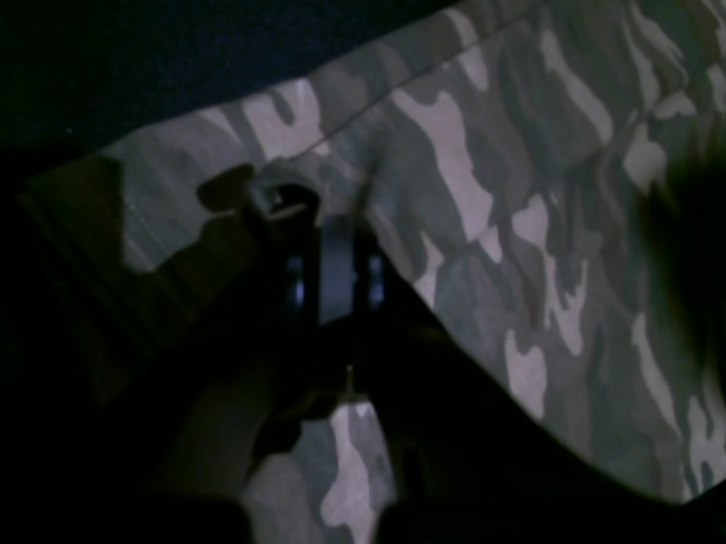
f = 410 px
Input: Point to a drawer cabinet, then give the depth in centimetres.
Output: No drawer cabinet visible
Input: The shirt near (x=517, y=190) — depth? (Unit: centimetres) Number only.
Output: 15.5
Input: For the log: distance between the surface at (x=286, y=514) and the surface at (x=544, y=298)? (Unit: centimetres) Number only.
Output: 12.7
